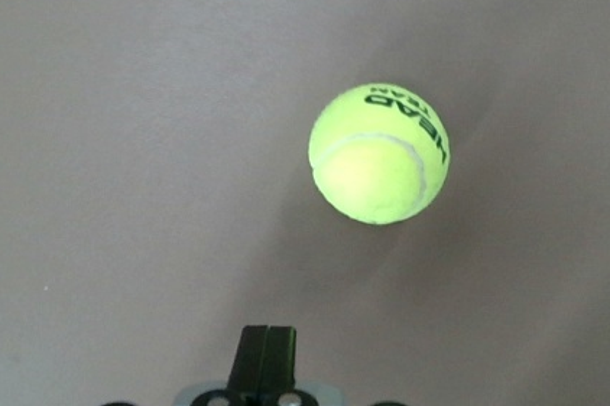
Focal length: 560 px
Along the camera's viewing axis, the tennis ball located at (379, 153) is 24.2 centimeters out.
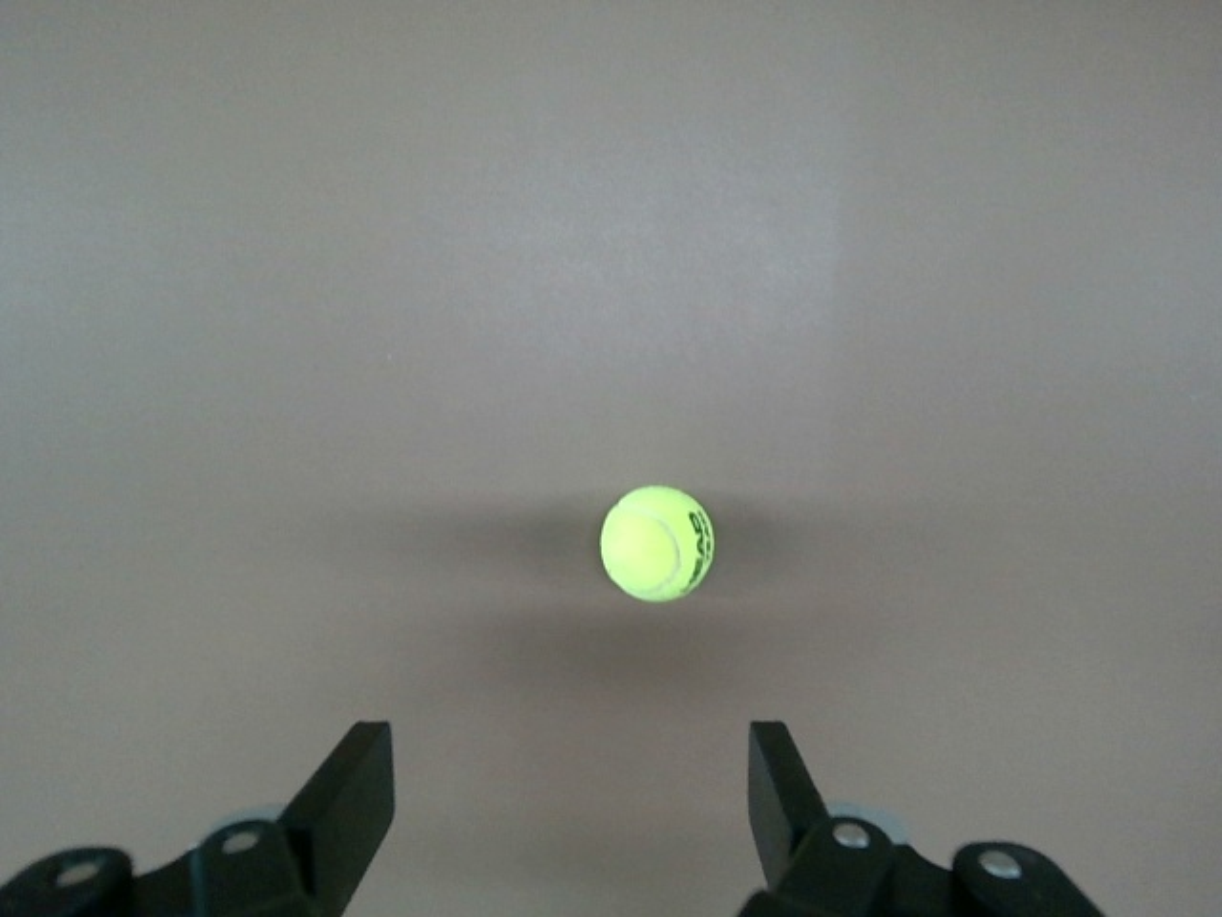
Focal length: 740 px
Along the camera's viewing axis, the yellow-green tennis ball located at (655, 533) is 40.7 centimeters out.
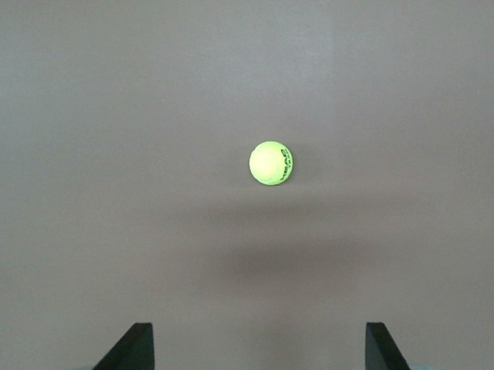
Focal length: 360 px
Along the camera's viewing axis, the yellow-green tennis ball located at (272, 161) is 52.9 centimeters out.
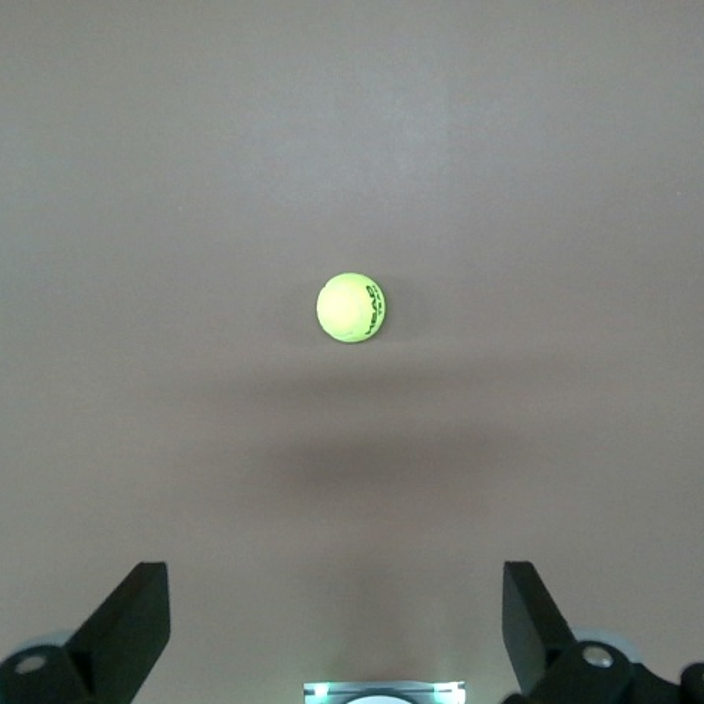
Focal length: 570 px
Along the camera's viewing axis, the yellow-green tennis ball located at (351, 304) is 52.7 centimeters out.
